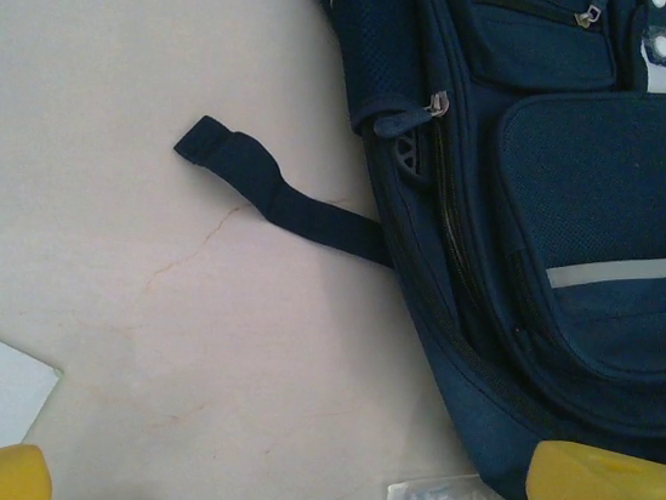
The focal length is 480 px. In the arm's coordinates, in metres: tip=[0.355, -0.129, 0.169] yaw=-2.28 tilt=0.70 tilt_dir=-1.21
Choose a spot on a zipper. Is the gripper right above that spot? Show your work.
Zipper: pixel (587, 21)
Where the gripper would land: (171, 408)
Offset right in the picture ≈ 0.228 m
Offset up in the picture ≈ 0.218 m
Picture right, in the arm's axes = (cos(yaw), sin(yaw)) = (cos(-2.28), sin(-2.28)) = (-0.651, -0.759)
Picture up, in the arm's axes = (-sin(yaw), cos(yaw)) = (0.759, -0.651)
Move = offset right · picture right + offset up · picture up = 0.228 · (-0.651, -0.759) + 0.218 · (0.759, -0.651) = (0.017, -0.315) m
Goal = tip + move = (0.355, -0.129) + (0.017, -0.315) = (0.372, -0.444) m
Length of the move = √(0.017² + (-0.315)²) = 0.315 m
Lined up (within 0.02 m)? 0.315 ≥ 0.02, so no
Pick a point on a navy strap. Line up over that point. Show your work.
Navy strap: pixel (226, 152)
Where the gripper would land: (171, 408)
Offset right in the picture ≈ 0.023 m
Offset up in the picture ≈ 0.129 m
Picture right, in the arm's axes = (cos(yaw), sin(yaw)) = (cos(-2.28), sin(-2.28)) = (-0.651, -0.759)
Picture up, in the arm's axes = (-sin(yaw), cos(yaw)) = (0.759, -0.651)
Move = offset right · picture right + offset up · picture up = 0.023 · (-0.651, -0.759) + 0.129 · (0.759, -0.651) = (0.083, -0.101) m
Goal = tip + move = (0.355, -0.129) + (0.083, -0.101) = (0.438, -0.230) m
Length of the move = √(0.083² + (-0.101)²) = 0.131 m
Already lined up (within 0.02 m)? 0.131 ≥ 0.02, so no
